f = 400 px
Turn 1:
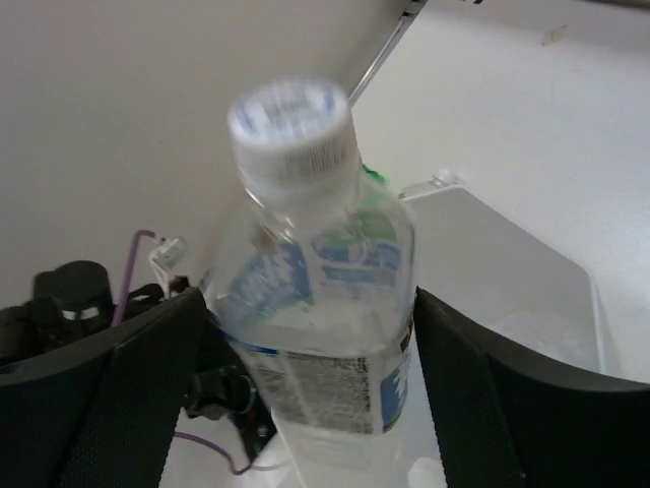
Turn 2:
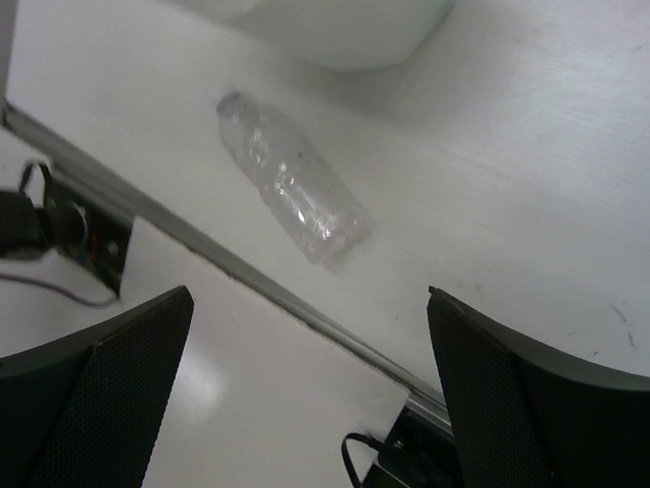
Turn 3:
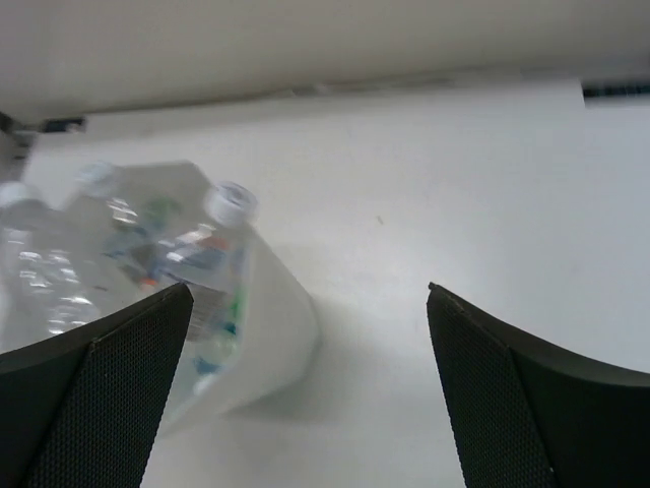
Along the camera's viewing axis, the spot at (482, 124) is 588 millimetres out.
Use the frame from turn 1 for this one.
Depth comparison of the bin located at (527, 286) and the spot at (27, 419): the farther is the bin located at (527, 286).
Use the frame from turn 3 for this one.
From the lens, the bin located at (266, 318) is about 305 millimetres away.
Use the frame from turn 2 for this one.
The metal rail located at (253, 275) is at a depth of 455 millimetres.
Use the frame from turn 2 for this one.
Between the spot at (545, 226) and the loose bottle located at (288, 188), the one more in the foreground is the spot at (545, 226).
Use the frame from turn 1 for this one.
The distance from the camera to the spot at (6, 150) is 608 millimetres.
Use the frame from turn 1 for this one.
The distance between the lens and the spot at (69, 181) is 684 millimetres.
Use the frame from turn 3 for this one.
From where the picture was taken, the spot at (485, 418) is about 98 millimetres away.
